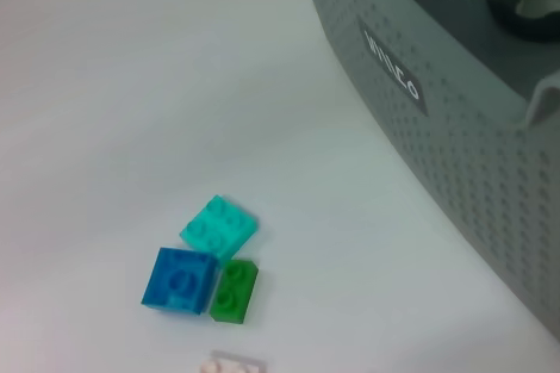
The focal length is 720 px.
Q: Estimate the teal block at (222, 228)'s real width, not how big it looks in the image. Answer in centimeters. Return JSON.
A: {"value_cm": 3.1}
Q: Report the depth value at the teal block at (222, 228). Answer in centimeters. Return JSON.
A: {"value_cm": 39.3}
